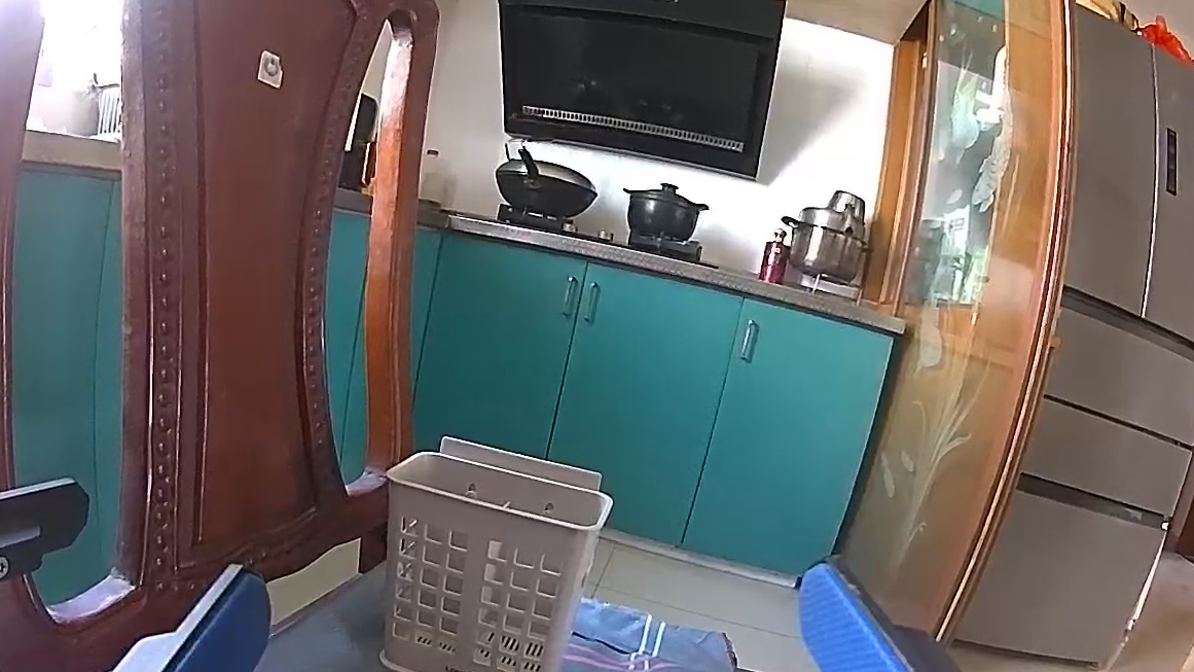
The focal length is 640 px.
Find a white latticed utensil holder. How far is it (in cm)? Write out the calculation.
Position in the image: (493, 543)
Edges: (389, 544), (581, 597)
Size in the image = sqrt((581 - 389)**2 + (597 - 544)**2) = 199 px
Actual size ~ 13.3 cm
Depth = focal length * actual size / size in the image = 640 * 13.3 / 199 = 42.8 cm
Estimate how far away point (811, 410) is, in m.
1.538
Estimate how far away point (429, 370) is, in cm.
179.4
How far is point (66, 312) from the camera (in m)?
0.663
